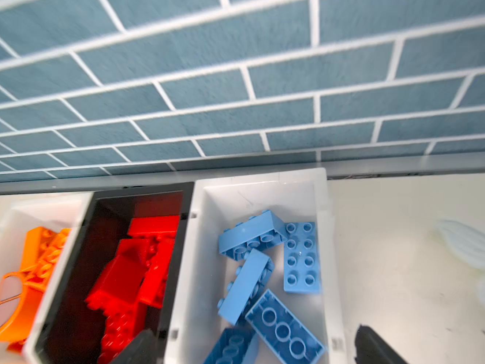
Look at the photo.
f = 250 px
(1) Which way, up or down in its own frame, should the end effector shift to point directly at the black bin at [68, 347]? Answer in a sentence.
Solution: In the gripper's frame, pointing straight at the black bin at [68, 347] requires the gripper to move down.
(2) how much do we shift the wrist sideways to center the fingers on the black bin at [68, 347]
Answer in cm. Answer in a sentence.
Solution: The left-right offset of the black bin at [68, 347] with respect to the end effector is 16.5 cm to the left.
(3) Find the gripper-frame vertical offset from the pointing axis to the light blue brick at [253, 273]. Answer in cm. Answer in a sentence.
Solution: The gripper's vertical error to the light blue brick at [253, 273], expressed in its own frame, is 7.5 cm down.
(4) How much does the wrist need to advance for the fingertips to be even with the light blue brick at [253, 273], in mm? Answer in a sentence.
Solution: Ignoring sideways offset, the light blue brick at [253, 273] is ahead of the fingertips along the gripper's pointing direction by 116 mm.
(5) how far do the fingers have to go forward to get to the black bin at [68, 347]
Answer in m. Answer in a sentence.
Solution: The remaining forward travel before the fingers are even with the black bin at [68, 347] is 0.079 m.
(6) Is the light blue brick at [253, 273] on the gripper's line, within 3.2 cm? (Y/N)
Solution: N
